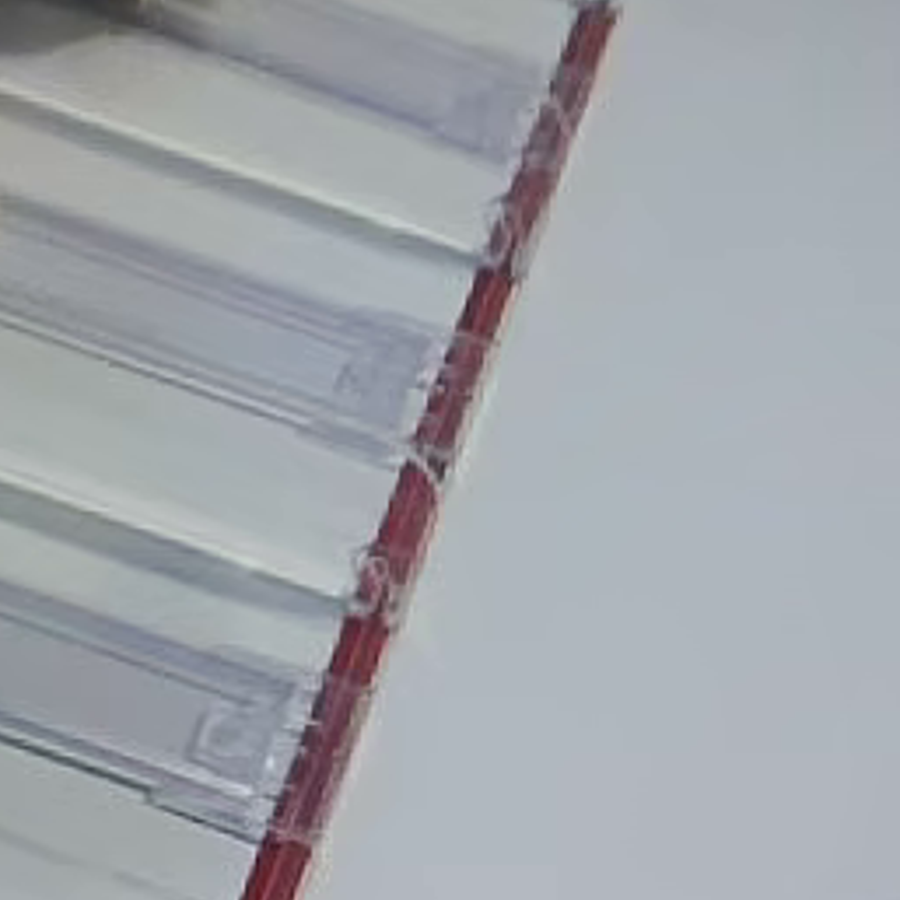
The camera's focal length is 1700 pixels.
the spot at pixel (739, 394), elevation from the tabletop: 0.0 inches.
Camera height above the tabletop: 12.5 inches.
